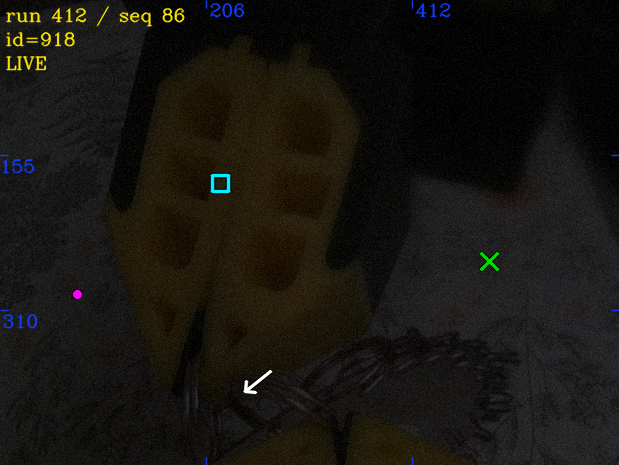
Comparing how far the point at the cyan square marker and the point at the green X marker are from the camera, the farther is the point at the green X marker.
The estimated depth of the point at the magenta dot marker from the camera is thirty-seven centimetres.
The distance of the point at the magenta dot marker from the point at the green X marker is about twenty-six centimetres.
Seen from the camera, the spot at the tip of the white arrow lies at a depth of ten centimetres.
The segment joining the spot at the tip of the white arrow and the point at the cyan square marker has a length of four centimetres.
